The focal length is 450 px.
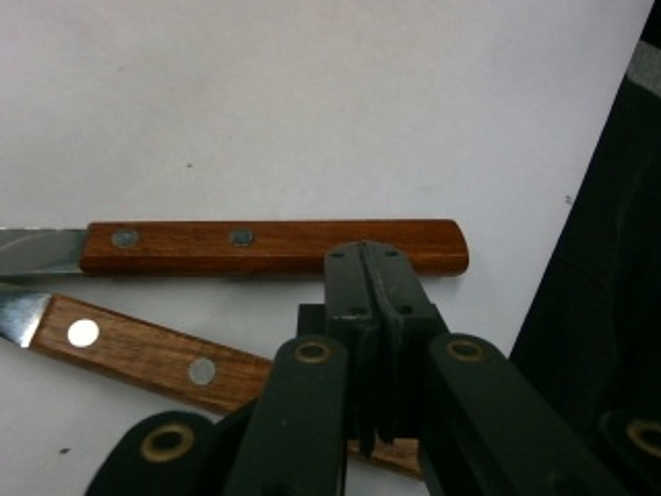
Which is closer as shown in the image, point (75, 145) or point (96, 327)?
point (96, 327)

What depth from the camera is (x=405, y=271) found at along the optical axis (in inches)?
3.47

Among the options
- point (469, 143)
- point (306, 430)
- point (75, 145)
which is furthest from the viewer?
point (469, 143)

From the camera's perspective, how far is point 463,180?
0.147 m

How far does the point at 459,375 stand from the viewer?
0.063 metres

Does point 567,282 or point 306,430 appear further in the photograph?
point 567,282

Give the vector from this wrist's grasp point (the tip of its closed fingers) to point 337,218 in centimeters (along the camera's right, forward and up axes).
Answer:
(-0.6, 1.9, 1.6)

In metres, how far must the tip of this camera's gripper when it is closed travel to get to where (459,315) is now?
0.035

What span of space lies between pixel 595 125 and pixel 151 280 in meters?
0.164

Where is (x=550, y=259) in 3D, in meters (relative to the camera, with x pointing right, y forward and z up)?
(0.069, 0.142, -0.004)

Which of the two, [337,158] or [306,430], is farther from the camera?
[337,158]

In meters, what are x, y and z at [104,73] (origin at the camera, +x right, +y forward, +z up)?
(-0.070, 0.136, 0.054)

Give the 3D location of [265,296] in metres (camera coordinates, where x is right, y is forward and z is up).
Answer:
(-0.018, 0.121, -0.013)

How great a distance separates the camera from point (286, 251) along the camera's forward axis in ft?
0.370

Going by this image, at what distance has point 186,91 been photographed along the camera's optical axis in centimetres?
13.9

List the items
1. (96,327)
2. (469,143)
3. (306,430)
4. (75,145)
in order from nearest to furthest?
(306,430) → (96,327) → (75,145) → (469,143)

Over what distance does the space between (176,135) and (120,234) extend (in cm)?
4.1

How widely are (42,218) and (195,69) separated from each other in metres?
0.065

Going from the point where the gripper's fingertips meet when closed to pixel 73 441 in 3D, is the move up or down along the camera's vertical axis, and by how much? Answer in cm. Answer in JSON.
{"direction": "down", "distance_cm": 3.6}

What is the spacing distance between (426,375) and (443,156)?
96mm

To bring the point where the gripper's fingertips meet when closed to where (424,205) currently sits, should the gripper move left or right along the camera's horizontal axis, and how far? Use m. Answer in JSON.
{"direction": "right", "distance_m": 0.021}

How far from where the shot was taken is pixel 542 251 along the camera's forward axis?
14.3 centimetres

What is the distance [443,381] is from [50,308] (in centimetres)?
8.5

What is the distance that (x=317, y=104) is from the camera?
0.147 metres

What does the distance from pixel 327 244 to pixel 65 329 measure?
0.063 m

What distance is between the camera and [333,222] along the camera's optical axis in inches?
4.53

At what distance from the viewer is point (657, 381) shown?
136 millimetres
